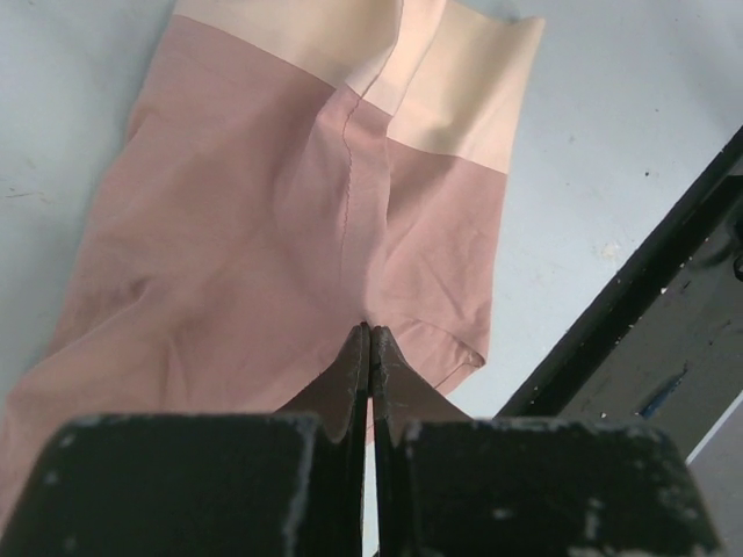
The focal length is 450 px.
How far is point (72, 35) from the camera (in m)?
0.17
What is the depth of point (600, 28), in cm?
24.1
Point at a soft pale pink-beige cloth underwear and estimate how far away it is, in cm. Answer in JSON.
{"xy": [303, 188], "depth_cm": 18.0}
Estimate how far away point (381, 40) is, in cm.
19.1
